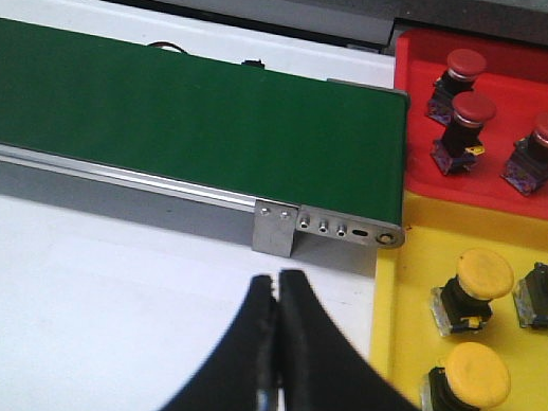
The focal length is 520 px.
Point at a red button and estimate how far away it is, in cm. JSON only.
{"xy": [468, 61], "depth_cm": 50.4}
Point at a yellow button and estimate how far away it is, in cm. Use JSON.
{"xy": [477, 374], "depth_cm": 30.8}
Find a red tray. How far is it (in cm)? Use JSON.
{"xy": [528, 82], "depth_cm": 61.0}
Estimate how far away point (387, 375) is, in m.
0.36
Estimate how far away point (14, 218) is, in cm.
44.5
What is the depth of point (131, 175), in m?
0.40
